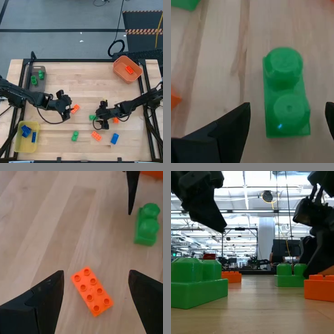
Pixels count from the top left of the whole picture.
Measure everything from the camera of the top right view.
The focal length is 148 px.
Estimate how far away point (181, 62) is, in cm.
14.0
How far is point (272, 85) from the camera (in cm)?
10.0
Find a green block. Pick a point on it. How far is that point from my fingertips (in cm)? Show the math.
Where the fingertips would meet: pixel (287, 108), depth ≈ 10.9 cm
Green block: pixel (285, 95), depth ≈ 9.0 cm
Forward = object depth - fingertip depth = 9.0 - 10.9 = -1.9 cm
Right of the fingertips ≈ -0.2 cm
Down from the fingertips ≈ -1.1 cm
Distance = sqrt(forward^2 + right^2 + down^2) = sqrt((-1.9)^2 + (-0.2)^2 + (-1.1)^2) = 2.2 cm
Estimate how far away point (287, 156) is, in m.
0.111
